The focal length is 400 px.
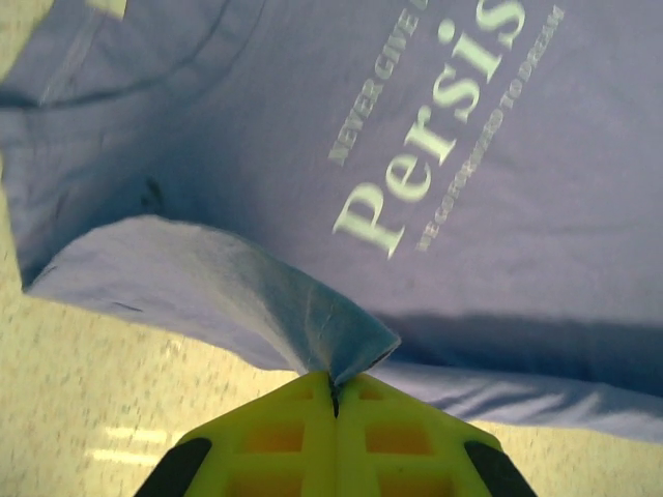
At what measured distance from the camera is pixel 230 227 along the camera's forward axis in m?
0.247

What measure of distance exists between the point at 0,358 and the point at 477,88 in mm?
339

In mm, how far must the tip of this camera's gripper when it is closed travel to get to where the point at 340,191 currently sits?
177

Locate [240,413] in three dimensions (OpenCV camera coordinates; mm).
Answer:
(-16, 29, 71)

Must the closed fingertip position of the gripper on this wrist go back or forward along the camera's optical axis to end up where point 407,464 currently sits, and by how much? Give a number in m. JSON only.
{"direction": "back", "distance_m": 0.036}

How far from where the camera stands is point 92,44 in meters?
0.201

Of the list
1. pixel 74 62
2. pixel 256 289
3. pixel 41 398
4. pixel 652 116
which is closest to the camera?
pixel 256 289

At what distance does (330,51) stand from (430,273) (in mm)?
162

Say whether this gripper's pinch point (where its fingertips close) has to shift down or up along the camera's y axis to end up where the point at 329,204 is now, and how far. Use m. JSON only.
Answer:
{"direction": "up", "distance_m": 0.062}

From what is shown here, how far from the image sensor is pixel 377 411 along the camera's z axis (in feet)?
0.234

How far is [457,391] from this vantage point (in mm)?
308

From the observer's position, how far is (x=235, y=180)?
0.239 metres

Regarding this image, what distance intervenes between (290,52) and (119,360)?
0.719 feet

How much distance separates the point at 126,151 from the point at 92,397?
0.540 feet

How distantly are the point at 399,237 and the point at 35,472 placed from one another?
0.296m

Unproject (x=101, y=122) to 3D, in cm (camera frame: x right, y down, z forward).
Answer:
(-12.3, -6.7, 21.3)

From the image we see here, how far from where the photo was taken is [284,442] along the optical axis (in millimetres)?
71

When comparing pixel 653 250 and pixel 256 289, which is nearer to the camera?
pixel 256 289

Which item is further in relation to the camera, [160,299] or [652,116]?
[652,116]

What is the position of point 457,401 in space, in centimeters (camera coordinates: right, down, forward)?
(9.7, 11.9, 31.1)

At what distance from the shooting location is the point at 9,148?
0.681ft

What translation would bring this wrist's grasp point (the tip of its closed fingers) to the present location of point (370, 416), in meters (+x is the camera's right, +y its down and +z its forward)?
(0.005, -0.005, -0.023)

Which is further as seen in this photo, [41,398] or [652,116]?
[652,116]

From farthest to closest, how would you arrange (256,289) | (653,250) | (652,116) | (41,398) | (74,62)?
(653,250) > (652,116) > (41,398) > (74,62) > (256,289)

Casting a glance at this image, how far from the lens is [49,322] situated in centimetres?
24.3

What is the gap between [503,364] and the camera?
1.109 ft

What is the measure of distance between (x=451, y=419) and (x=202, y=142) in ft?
0.672
